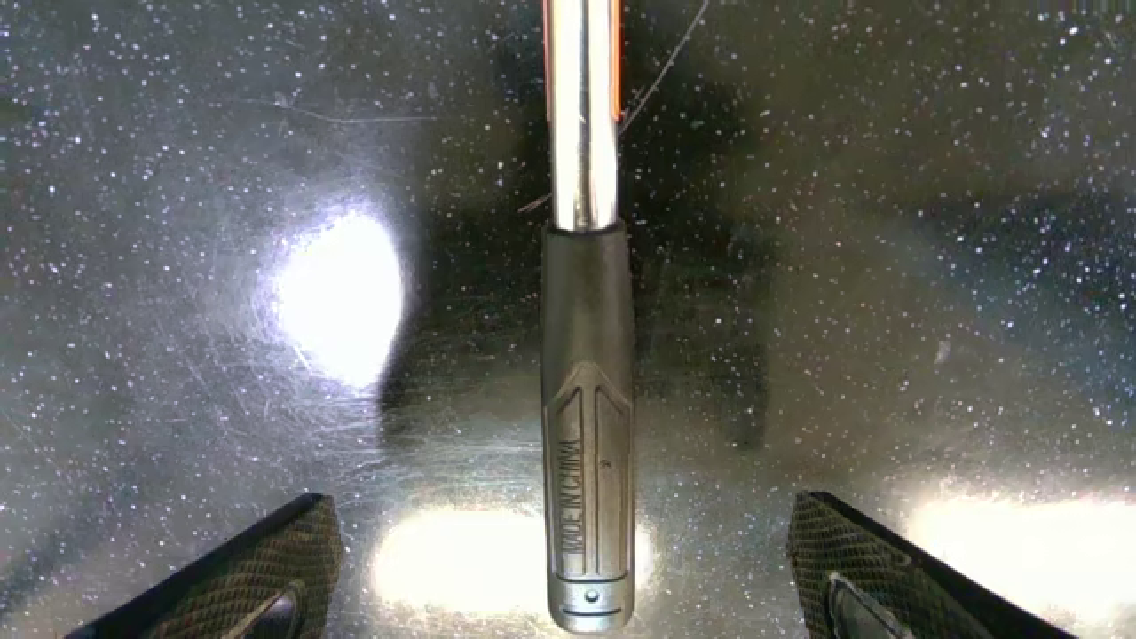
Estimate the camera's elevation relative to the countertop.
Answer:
about 9.7 cm
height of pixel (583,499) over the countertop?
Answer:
about 1.8 cm
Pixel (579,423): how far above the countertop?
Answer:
about 1.6 cm
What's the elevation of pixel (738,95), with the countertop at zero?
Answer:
about 0.0 cm
